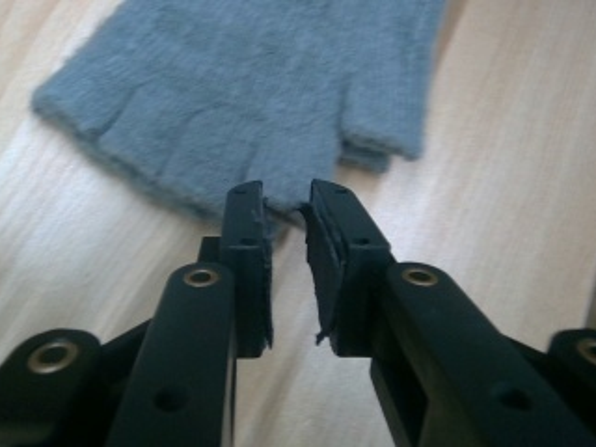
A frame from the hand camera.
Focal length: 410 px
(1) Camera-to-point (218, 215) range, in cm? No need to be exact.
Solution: 13
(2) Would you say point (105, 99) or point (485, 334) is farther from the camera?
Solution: point (105, 99)
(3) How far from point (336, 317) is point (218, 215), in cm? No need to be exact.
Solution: 6
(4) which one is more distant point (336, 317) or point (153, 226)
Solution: point (153, 226)
